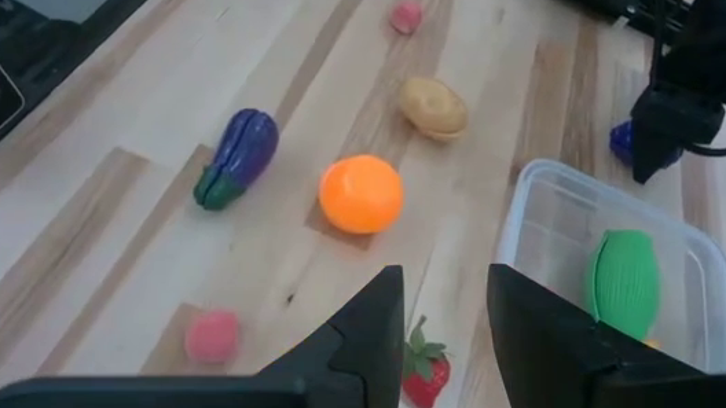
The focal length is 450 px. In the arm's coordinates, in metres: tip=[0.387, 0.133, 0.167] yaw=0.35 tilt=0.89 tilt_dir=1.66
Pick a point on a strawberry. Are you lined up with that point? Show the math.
Strawberry: at (426, 378)
Spot straight below the gripper: (328, 374)
Offset right in the picture ≈ 0.051 m
Offset up in the picture ≈ -0.004 m
Picture right, in the arm's axes = (cos(yaw), sin(yaw)) = (cos(0.35), sin(0.35)) = (0.939, 0.343)
Picture up, in the arm's axes = (-sin(yaw), cos(yaw)) = (-0.343, 0.939)
Move = offset right × picture right + offset up × picture up = 0.051 × (0.939, 0.343) + (-0.004) × (-0.343, 0.939) = (0.049, 0.014) m
Goal = tip + move = (0.387, 0.133) + (0.049, 0.014) = (0.436, 0.147) m
Distance to move = √(0.049² + 0.014²) = 0.051 m
Lined up (within 0.02 m)? 0.051 ≥ 0.02, so no
